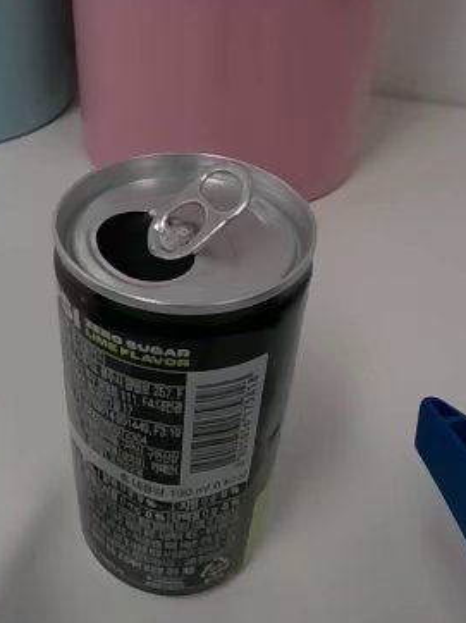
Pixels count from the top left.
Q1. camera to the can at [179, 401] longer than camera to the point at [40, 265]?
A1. No

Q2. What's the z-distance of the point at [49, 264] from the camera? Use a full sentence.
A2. Measured from the camera, the point at [49, 264] is 27.9 centimetres away.

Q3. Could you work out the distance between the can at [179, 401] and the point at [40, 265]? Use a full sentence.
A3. The distance of the can at [179, 401] from the point at [40, 265] is about 16.6 centimetres.

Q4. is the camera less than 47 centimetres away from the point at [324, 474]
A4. Yes

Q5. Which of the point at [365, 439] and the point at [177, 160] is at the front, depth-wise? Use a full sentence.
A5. Of the point at [177, 160] and the point at [365, 439], the one nearer the lens is the point at [177, 160].

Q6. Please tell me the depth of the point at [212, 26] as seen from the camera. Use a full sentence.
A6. Looking through the camera, the point at [212, 26] is about 25.7 centimetres away.

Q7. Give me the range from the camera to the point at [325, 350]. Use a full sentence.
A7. Relative to the camera, the point at [325, 350] sits at a depth of 25.5 centimetres.

